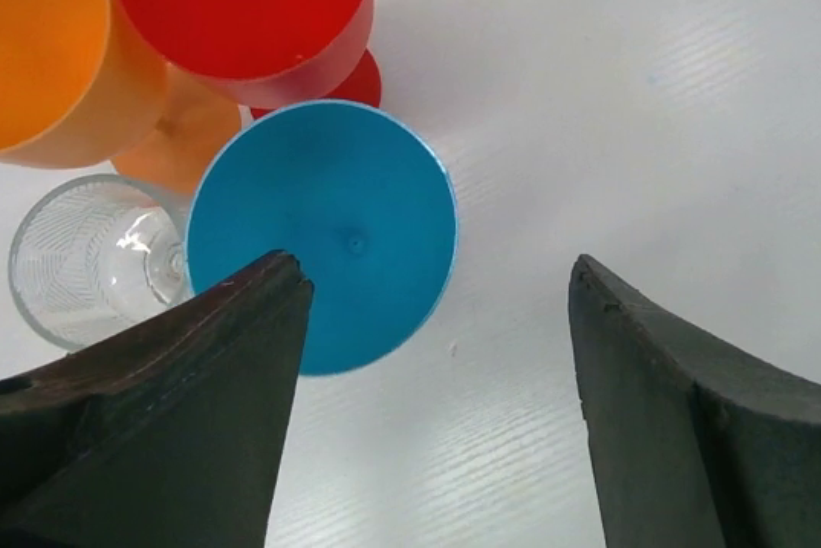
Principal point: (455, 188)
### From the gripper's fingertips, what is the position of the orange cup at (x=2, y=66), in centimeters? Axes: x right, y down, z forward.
-17.2, -6.4, 10.7

